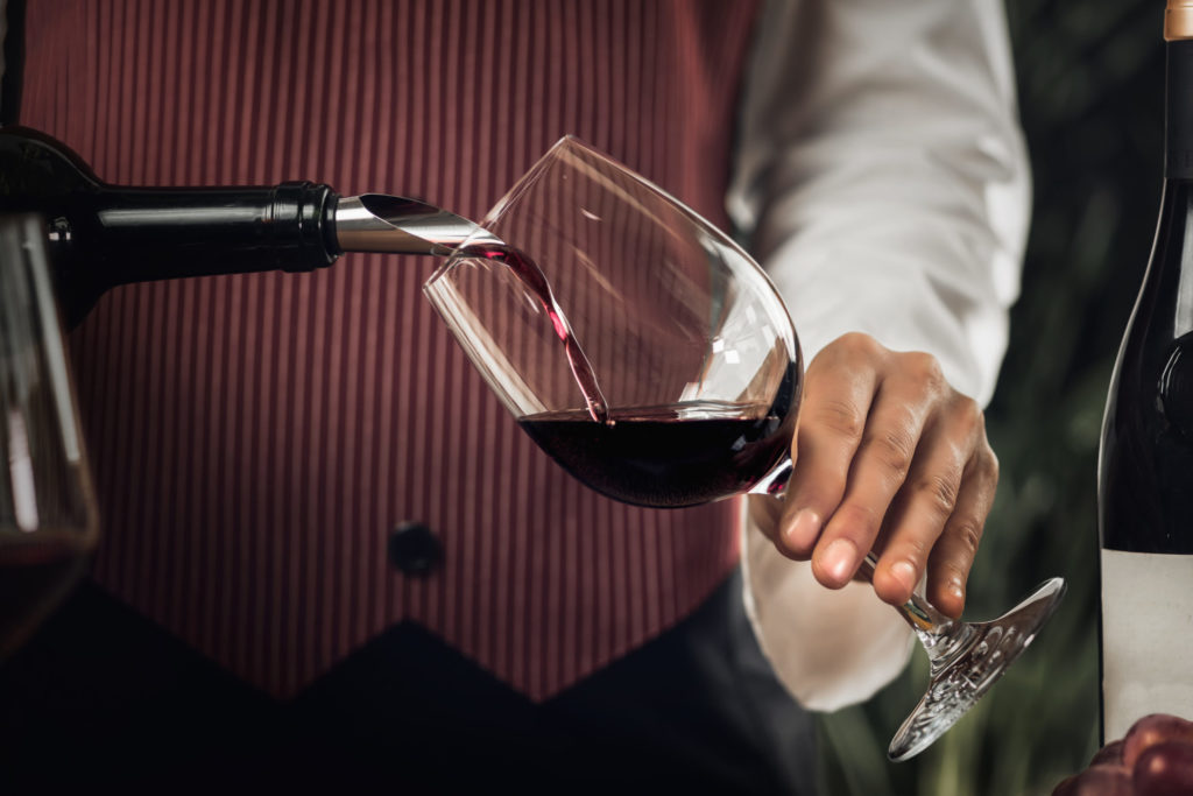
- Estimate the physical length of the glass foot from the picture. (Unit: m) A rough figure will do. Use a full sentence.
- The span of the glass foot along its longest direction is 0.08 m.
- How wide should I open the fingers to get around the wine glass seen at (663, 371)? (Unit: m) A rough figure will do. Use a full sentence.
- The width across the wine glass seen at (663, 371) works out to 0.08 m.
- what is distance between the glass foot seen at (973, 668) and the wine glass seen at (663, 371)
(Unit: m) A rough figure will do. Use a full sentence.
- The wine glass seen at (663, 371) lies at a distance from the glass foot seen at (973, 668) of about 0.14 m.
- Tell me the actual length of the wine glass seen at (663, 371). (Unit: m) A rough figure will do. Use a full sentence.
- The longest side of the wine glass seen at (663, 371) is approximately 0.21 m.
